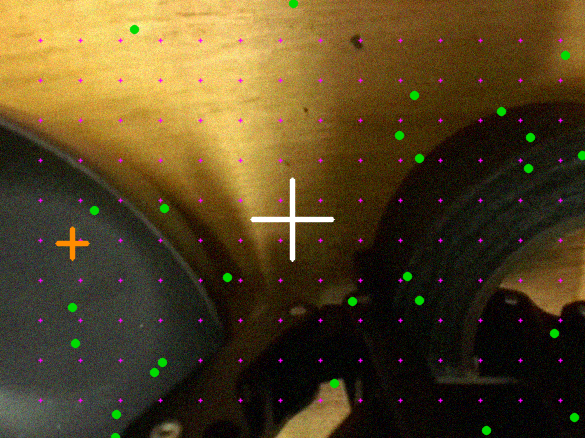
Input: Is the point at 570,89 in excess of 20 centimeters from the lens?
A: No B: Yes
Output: A
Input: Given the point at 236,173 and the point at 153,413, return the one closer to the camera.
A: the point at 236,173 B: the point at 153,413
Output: B
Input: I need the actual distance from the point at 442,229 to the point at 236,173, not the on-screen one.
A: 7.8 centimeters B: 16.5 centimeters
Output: A
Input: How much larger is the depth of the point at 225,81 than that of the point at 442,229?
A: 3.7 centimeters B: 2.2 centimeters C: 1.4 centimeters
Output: A
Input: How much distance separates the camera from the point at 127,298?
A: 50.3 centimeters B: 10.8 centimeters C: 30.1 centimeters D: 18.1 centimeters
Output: D
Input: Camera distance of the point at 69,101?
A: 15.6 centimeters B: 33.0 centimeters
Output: A
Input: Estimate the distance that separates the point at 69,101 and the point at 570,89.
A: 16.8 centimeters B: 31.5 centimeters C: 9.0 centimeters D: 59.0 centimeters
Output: A
